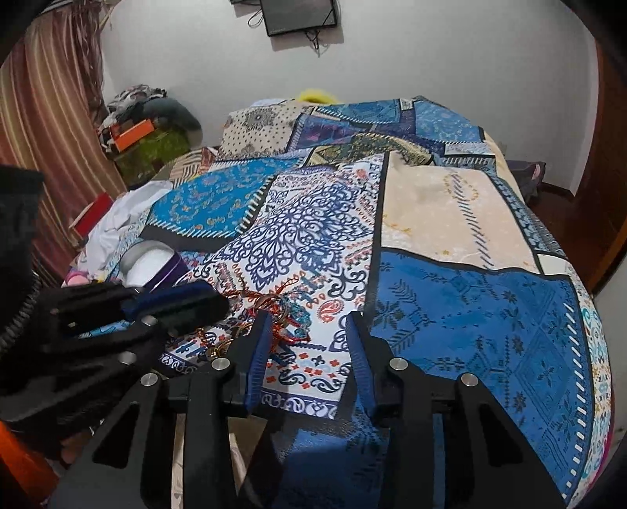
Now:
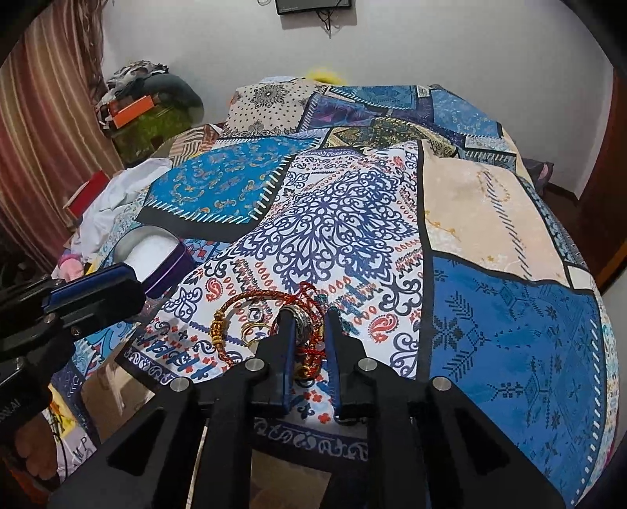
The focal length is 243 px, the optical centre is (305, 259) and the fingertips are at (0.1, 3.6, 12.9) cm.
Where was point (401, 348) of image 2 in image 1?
[344, 327]
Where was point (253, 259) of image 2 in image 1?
[230, 262]
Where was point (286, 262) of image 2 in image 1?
[255, 262]
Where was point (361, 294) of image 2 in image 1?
[313, 284]
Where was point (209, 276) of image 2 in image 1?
[197, 277]
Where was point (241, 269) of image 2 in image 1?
[221, 270]
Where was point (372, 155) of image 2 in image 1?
[340, 170]
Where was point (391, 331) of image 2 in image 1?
[337, 313]
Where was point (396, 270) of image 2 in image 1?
[345, 264]
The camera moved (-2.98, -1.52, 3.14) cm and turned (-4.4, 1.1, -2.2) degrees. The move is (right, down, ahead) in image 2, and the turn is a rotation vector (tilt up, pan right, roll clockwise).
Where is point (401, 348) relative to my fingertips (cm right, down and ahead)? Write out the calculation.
In image 1: (344, 327)
Lens distortion: too large to triangulate
Estimated depth ≈ 11.0 cm
Right of the camera ≈ 4.8 cm
Down from the camera ≈ 4.5 cm
From the fingertips = (right, down, depth) - fingertips = (4.8, 4.5, 11.0) - (0.1, 3.6, 12.9) = (4.7, 0.9, -1.9) cm
Between the fingers? maybe
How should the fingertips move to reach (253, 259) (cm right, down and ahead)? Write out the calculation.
In image 1: (230, 262)
Lens distortion: small
With the camera's turn undone = (230, 262) rotated by (4.4, -1.1, 2.2) degrees = (225, 240)
Shift in x = 225 - 253 = -28 px
Pixels from centre = 225 - 305 = -80 px
Depth = (focal length · move right - pixels from centre · move ahead) / shift = (243 · (-2.98) - (-80) · 3.14) / (-28) = (-724.14 - (-251.2)) / (-28) = -472.94 / (-28) = 16.9 cm
Right of the camera = (x - centre x) · depth / focal length = (253 - 305) · 16.9 / 243 = -3.6 cm
Down from the camera = (y - centre y) · depth / focal length = (259 - 259) · 16.9 / 243 = 0.0 cm
From the fingertips = (right, down, depth) - fingertips = (-3.6, 0.0, 16.9) - (0.1, 3.6, 12.9) = (-3.7, -3.6, 4.0) cm
Between the fingers? no
